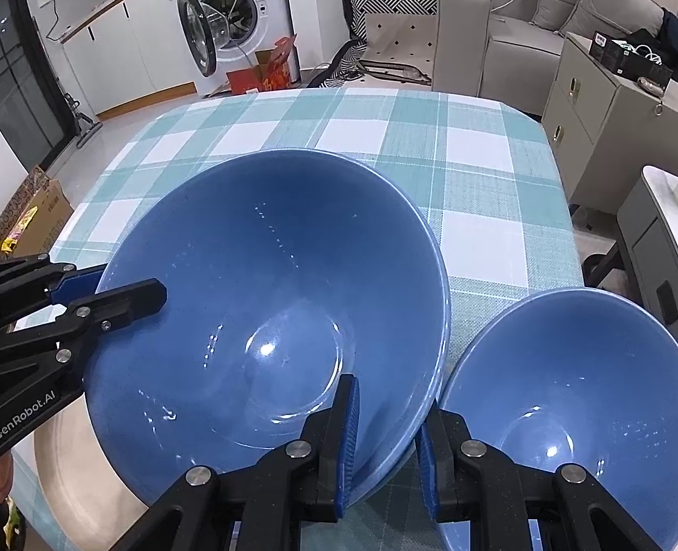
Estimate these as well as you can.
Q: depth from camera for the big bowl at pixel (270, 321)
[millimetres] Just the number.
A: 196
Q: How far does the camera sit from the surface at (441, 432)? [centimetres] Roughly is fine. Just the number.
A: 8
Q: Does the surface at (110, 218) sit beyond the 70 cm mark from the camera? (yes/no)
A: no
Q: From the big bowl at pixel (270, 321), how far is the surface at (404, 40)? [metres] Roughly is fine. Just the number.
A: 2.03
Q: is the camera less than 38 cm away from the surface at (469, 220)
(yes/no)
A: yes
